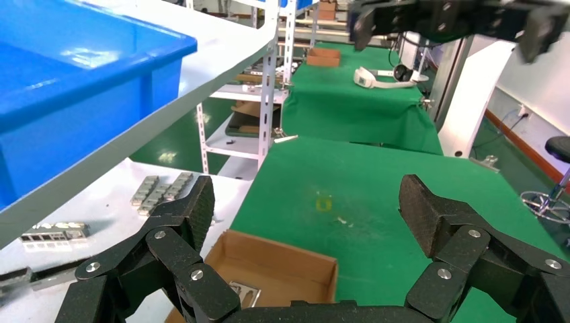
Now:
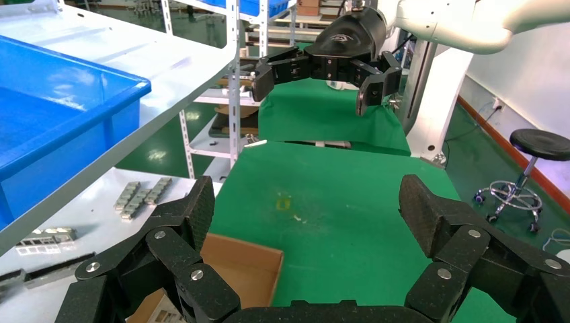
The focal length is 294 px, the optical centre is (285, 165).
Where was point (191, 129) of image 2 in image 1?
[206, 128]
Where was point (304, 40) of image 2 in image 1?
[324, 40]
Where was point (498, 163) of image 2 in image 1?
[525, 173]
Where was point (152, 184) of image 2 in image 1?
[172, 179]
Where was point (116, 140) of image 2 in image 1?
[154, 107]
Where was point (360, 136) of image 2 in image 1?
[390, 137]
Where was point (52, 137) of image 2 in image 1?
[76, 83]
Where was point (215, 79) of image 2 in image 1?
[256, 57]
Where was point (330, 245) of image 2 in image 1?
[384, 253]
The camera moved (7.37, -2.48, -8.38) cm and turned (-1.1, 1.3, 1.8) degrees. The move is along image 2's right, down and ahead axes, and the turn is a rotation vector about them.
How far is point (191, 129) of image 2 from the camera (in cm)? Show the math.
Same point in image 1: (206, 128)
Lens distortion: small
With the camera's turn undone = (206, 128) rotated by (1.1, -1.3, -1.8) degrees = (197, 125)
Shift in x = 197 - 191 = 6 px, too small to triangulate
Depth by eye: about 264.4 cm
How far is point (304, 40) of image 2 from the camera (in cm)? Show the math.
Same point in image 1: (324, 40)
Lens distortion: small
With the camera's turn undone = (324, 40) rotated by (1.1, -1.3, -1.8) degrees = (313, 33)
Shift in x = 313 - 304 = 9 px, too small to triangulate
Depth by eye: about 249.8 cm
